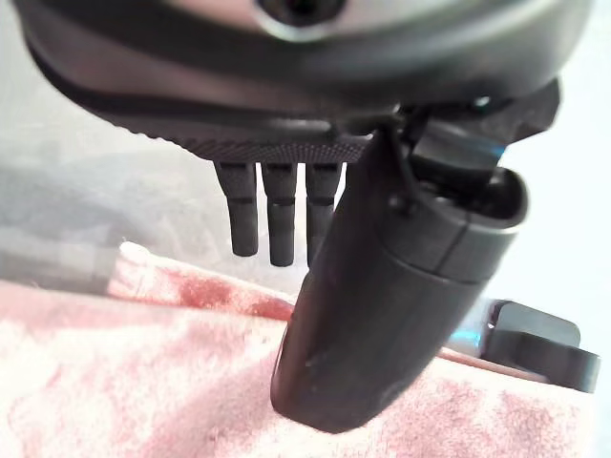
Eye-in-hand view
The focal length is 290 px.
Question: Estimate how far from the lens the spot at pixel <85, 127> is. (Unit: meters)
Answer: Depth: 0.244 m.

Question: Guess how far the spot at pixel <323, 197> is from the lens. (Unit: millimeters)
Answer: The camera is 139 mm from the spot at pixel <323, 197>.

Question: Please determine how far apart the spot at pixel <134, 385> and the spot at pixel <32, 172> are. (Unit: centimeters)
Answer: My estimate is 21.9 cm.

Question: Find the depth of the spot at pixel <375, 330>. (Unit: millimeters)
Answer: Its depth is about 57 mm.

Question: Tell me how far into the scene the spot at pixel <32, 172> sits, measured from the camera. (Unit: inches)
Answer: I'd say 9.6 in.

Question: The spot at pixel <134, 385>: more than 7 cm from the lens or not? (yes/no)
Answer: yes

